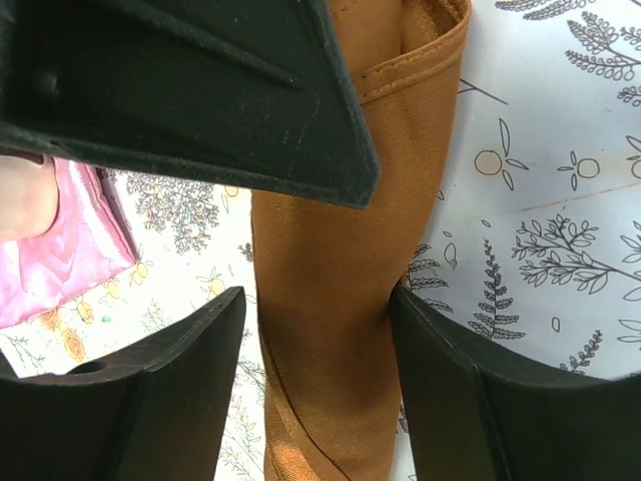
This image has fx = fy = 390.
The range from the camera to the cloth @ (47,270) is 25.9 cm.
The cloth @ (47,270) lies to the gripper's left.
